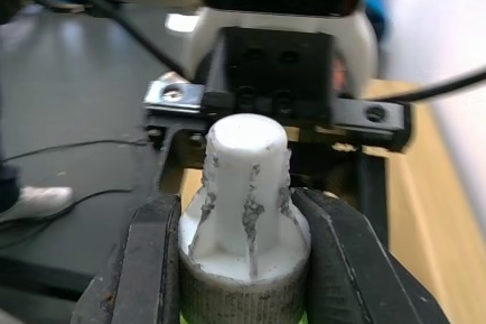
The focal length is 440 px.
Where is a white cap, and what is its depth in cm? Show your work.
Pixel: (243, 235)
Endpoints: (179, 233), (308, 230)
Apparent size = sqrt((308 - 179)^2 + (233 - 230)^2) = 129 px
Actual size ≈ 2.4 cm
Distance from the camera = focal length * actual size / apparent size = 440 * 2.4 / 129 = 8.2 cm
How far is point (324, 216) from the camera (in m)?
0.079
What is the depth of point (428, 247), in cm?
37.9
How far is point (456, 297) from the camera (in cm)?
34.0
